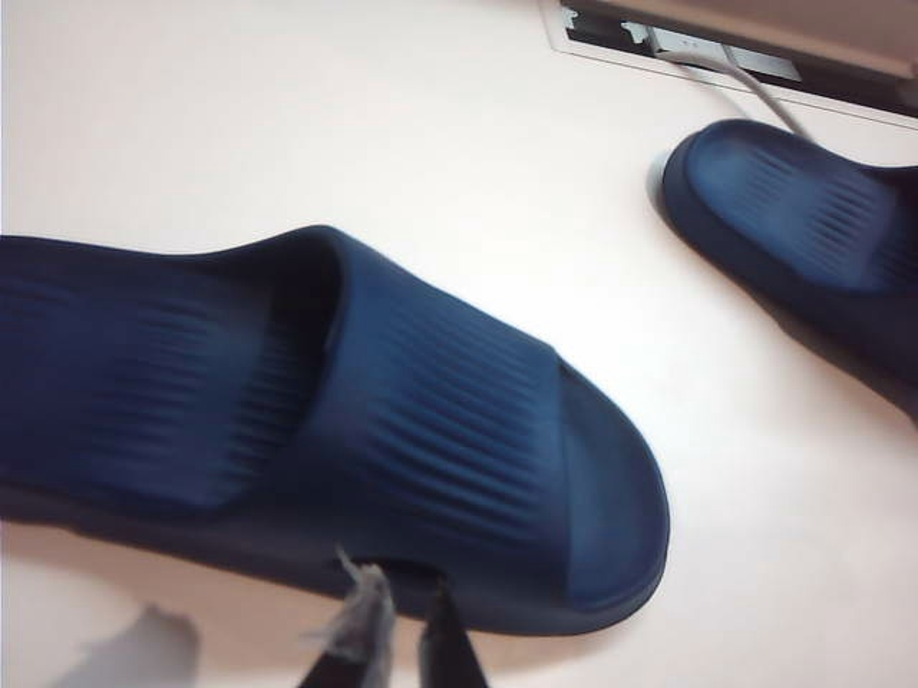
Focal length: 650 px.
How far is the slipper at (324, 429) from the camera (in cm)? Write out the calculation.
Physical size ≈ 11.0 cm
Endpoints: (289, 581), (368, 248)
Apparent size = √((368 − 289)² + (581 − 248)²) = 342 px
Distance = focal length × physical size / apparent size = 650 × 11.0 / 342 = 20.9 cm
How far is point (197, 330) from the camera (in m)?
0.22
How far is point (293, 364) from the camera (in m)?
0.22
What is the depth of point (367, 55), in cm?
37.7
